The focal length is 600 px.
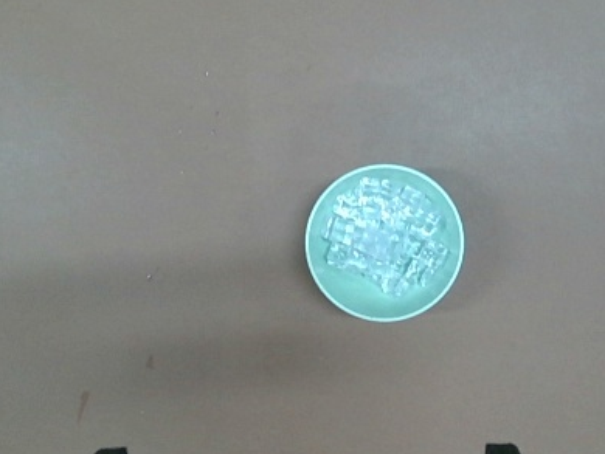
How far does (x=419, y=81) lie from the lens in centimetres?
53.9

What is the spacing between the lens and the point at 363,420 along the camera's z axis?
57.7 cm

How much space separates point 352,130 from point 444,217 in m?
0.12

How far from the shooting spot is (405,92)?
542 millimetres

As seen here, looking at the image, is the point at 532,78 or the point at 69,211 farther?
the point at 69,211

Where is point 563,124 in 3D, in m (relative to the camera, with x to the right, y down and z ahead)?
(0.235, -0.092, 0.525)

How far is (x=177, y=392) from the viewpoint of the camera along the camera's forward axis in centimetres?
59.9

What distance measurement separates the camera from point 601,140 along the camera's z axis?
52.2 centimetres

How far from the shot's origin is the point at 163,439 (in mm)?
606

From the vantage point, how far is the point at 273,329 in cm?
58.0

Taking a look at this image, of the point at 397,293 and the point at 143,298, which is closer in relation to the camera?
the point at 397,293

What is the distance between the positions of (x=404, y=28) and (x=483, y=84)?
8.7 cm

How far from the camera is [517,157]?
21.00 inches

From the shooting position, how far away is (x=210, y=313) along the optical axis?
58.7 cm

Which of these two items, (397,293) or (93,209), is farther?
(93,209)

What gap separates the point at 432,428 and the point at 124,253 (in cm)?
34.1

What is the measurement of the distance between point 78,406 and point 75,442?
0.126 feet

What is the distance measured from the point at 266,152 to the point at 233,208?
0.06 m

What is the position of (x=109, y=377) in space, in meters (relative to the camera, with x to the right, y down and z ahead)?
(-0.191, 0.150, 0.607)

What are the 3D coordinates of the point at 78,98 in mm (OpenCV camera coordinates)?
(-210, -121, 583)

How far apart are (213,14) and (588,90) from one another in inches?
13.63
